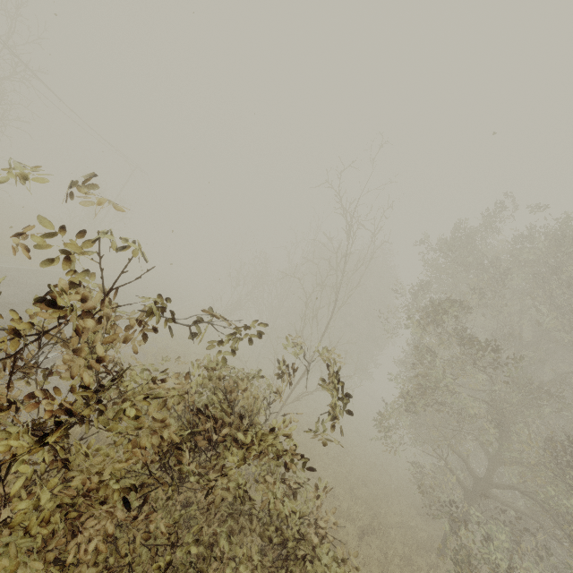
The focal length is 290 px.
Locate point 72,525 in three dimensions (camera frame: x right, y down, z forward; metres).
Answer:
(-2.42, 2.71, 3.25)

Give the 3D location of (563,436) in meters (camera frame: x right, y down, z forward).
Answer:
(10.06, 5.44, 10.40)

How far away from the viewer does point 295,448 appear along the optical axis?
3270 millimetres

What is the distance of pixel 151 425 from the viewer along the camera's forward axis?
271 cm

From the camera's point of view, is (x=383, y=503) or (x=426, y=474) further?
(x=426, y=474)

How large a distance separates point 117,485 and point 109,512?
105 centimetres

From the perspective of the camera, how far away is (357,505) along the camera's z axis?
1167cm

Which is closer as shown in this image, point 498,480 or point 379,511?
point 379,511

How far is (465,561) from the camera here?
28.9 ft

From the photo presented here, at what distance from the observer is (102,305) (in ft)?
7.18

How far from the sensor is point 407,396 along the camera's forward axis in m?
10.4

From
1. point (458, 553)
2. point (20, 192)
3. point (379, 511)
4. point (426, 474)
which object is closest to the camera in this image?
point (458, 553)

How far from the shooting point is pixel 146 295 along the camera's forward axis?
2819 cm

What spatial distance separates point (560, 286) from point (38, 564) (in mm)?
15137

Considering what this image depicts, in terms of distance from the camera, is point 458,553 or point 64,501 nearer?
point 64,501

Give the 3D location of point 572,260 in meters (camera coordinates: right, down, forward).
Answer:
(11.27, -1.01, 11.29)

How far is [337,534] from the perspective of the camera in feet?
31.0

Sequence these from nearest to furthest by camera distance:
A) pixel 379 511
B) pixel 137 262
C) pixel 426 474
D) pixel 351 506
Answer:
pixel 351 506, pixel 379 511, pixel 426 474, pixel 137 262

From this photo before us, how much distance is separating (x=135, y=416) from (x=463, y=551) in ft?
42.2

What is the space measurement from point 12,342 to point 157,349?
14.9m

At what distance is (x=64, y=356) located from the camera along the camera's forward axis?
2.83 m
